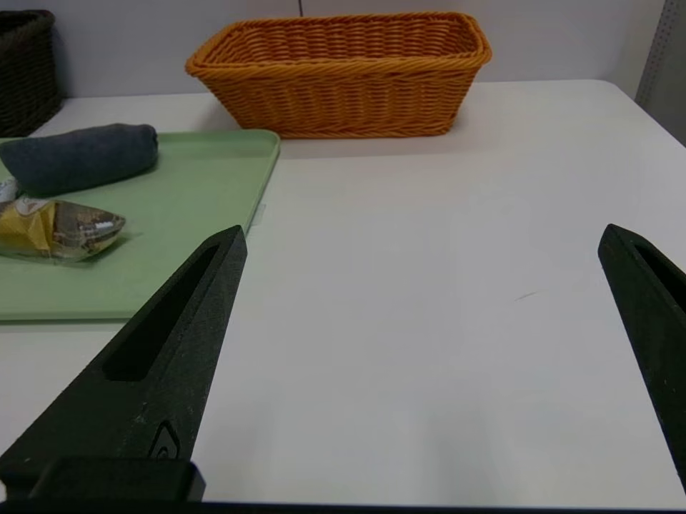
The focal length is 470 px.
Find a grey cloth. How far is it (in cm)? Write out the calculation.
Pixel: (80, 159)
Opposite edges: (75, 131), (84, 188)
Size in the image = √((84 - 75)² + (188 - 131)²) = 58 px
True size ≈ 5.1 cm
Depth = focal length × true size / size in the image = 470 × 5.1 / 58 = 41.3 cm
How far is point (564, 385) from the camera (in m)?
0.25
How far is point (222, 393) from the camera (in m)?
0.25
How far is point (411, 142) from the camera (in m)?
0.47
